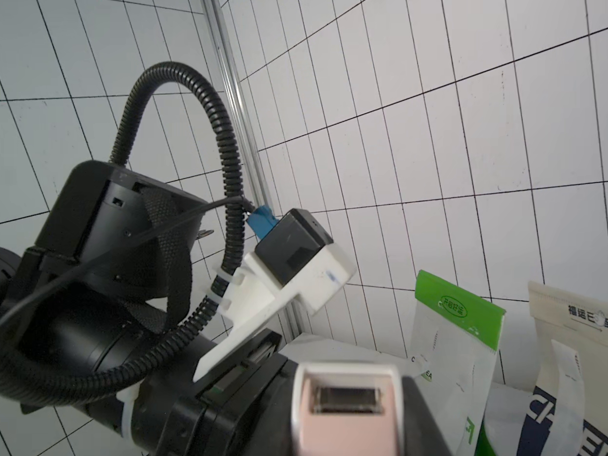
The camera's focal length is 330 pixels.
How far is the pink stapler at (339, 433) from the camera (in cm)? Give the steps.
Actual size ~ 2.3 cm
Opposite edges: (292, 433), (399, 433)
Size in pixels = 399 - 292 = 107 px
Depth = focal length * actual size / size in pixels = 330 * 2.3 / 107 = 7.1 cm
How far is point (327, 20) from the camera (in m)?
0.583
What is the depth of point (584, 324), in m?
0.244
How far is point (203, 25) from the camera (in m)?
0.760
